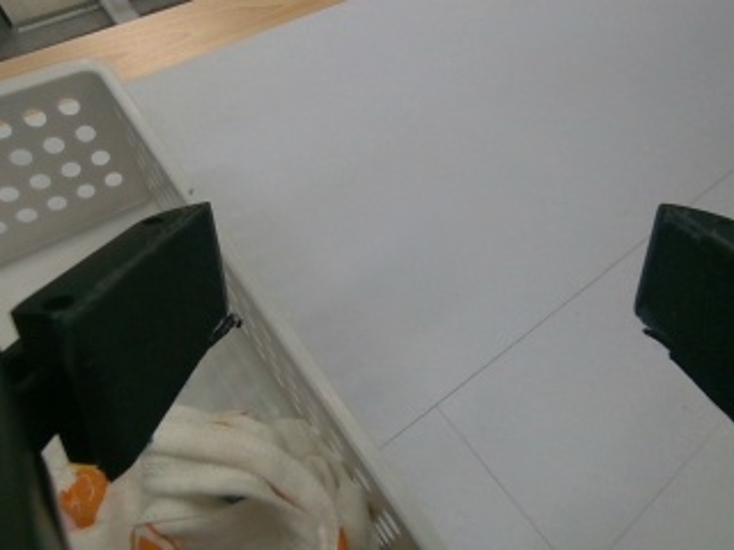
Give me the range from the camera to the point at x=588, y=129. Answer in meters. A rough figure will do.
0.34m

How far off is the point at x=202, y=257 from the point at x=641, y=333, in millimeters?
243mm

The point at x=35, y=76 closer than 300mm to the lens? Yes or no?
yes

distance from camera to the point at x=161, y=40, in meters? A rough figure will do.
0.40m

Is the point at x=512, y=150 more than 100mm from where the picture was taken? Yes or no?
yes

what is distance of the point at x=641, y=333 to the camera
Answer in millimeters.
256mm

